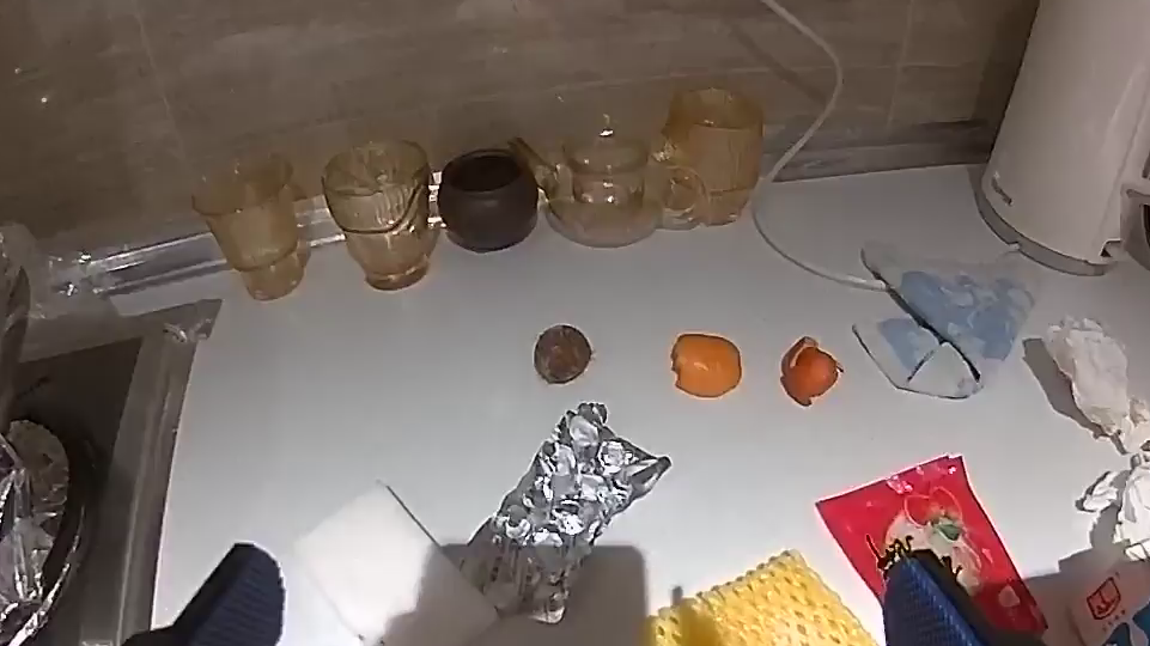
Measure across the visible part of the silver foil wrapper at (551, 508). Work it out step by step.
True size ≈ 5.0 cm
Endpoints: (518, 484), (595, 541)
Size in pixels = √((595 − 518)² + (541 − 484)²) = 96 px
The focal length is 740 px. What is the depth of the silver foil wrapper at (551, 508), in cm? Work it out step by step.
Distance = focal length × true size ÷ size in pixels = 740 × 5.0 ÷ 96 = 38.5 cm
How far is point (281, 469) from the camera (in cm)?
41.3
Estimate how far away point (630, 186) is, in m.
0.527
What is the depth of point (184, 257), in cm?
53.9
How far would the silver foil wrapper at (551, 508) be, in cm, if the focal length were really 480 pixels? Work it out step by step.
Distance = focal length × true size ÷ size in pixels = 480 × 5.0 ÷ 96 = 25.0 cm
